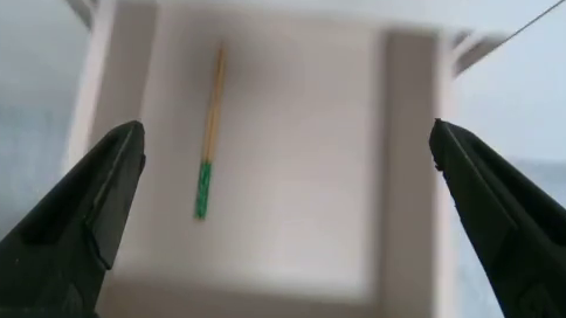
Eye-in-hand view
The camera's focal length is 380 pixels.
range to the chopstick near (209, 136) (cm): 51.2
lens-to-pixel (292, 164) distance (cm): 52.0
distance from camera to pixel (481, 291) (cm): 86.8
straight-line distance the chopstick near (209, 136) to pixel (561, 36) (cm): 38.7
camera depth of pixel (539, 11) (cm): 27.8
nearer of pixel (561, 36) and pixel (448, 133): pixel (448, 133)
